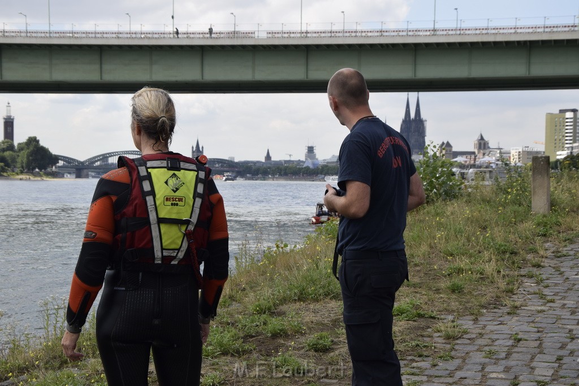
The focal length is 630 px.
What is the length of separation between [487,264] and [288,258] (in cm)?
308

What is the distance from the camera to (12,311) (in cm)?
1099

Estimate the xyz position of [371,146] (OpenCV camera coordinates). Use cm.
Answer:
(43, -25, 333)

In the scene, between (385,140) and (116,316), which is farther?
(385,140)

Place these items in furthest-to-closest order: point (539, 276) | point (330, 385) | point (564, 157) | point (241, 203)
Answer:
point (241, 203), point (564, 157), point (539, 276), point (330, 385)

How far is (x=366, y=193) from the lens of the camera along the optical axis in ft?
10.8

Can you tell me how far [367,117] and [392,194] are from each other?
45 cm

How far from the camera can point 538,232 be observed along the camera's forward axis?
10953 millimetres

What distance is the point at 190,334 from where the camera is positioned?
2.94 metres

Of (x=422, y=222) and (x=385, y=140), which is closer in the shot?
(x=385, y=140)

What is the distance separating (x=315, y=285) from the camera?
25.3ft

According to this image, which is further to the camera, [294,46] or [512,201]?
[294,46]

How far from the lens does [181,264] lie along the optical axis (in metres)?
2.90

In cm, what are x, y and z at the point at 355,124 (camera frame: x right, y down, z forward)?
(36, -38, 349)

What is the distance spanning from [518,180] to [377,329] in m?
13.0

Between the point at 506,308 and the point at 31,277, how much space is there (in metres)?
11.7

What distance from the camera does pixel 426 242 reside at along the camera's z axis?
10.3m

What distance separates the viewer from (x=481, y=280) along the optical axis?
8102 mm

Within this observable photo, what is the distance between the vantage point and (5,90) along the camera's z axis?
103ft

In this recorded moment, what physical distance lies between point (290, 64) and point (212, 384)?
24023mm

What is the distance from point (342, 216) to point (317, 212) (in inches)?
1030

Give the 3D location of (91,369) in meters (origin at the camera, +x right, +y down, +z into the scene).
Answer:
(-1.69, 1.50, 5.37)

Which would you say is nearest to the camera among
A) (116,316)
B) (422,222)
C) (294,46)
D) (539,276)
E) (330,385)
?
(116,316)
